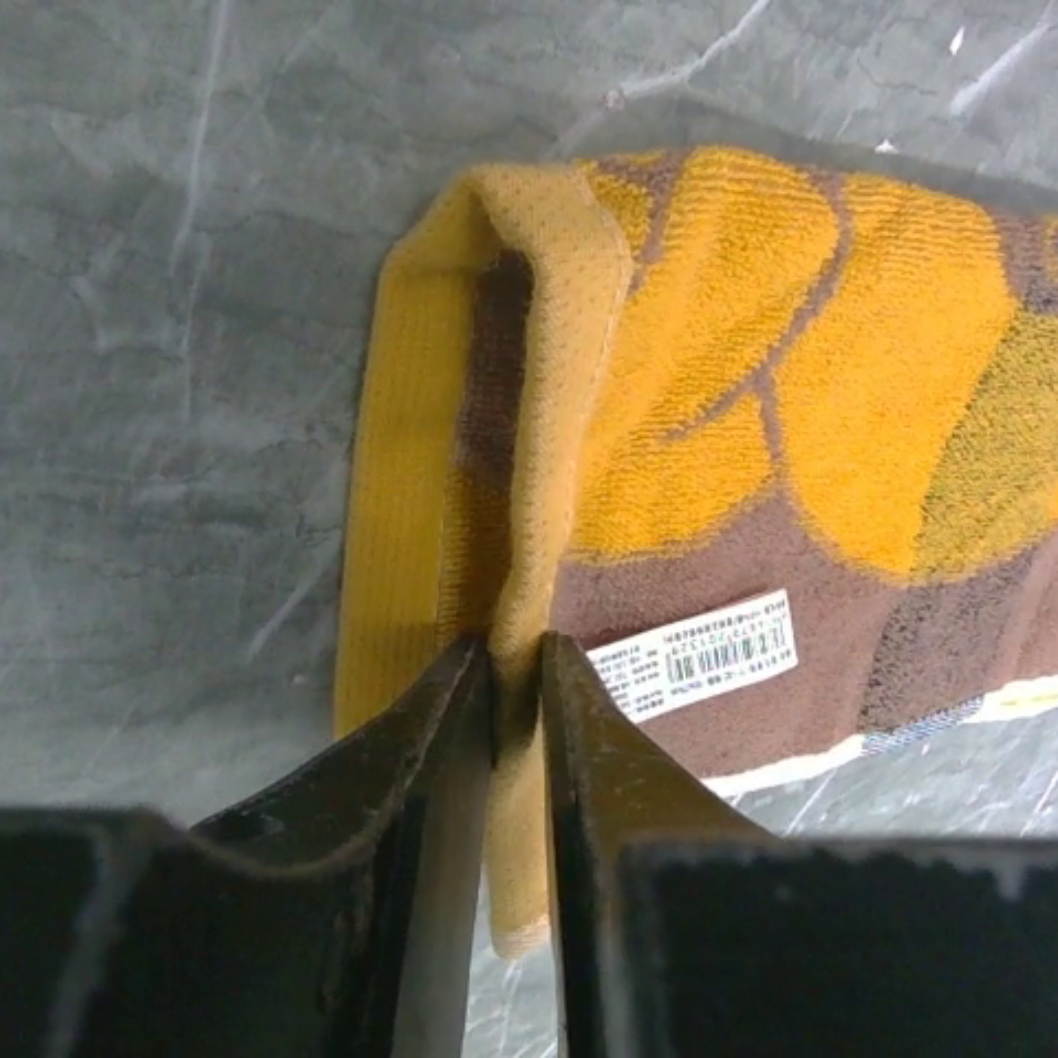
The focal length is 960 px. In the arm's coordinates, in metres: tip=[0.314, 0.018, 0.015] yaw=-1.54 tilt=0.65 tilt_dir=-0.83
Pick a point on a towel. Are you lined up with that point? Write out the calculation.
Towel: pixel (865, 441)
Where the gripper would land, going straight down: (515, 646)
Error right in the image ≈ 0.081 m
Error up in the image ≈ 0.017 m
Image right, in the arm's axes = (cos(yaw), sin(yaw)) = (cos(-1.54), sin(-1.54)) = (0.031, -1.000)
Image up, in the arm's axes = (-sin(yaw), cos(yaw)) = (1.000, 0.031)
Move = error right · image right + error up · image up = 0.081 · (0.031, -1.000) + 0.017 · (1.000, 0.031) = (0.020, -0.080) m
Target = tip + move = (0.314, 0.018) + (0.020, -0.080) = (0.334, -0.062) m
Distance to move = √(0.020² + (-0.080)²) = 0.082 m
Lined up (within 0.02 m)? 0.082 ≥ 0.02, so no
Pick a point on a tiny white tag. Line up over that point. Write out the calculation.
Tiny white tag: pixel (717, 651)
Where the gripper would land, going straight down: (515, 646)
Error right in the image ≈ 0.048 m
Error up in the image ≈ -0.021 m
Image right, in the arm's axes = (cos(yaw), sin(yaw)) = (cos(-1.54), sin(-1.54)) = (0.031, -1.000)
Image up, in the arm's axes = (-sin(yaw), cos(yaw)) = (1.000, 0.031)
Move = error right · image right + error up · image up = 0.048 · (0.031, -1.000) + (-0.021) · (1.000, 0.031) = (-0.020, -0.049) m
Target = tip + move = (0.314, 0.018) + (-0.020, -0.049) = (0.294, -0.031) m
Distance to move = √((-0.020)² + (-0.049)²) = 0.053 m
Already lined up (within 0.02 m)? 0.053 ≥ 0.02, so no
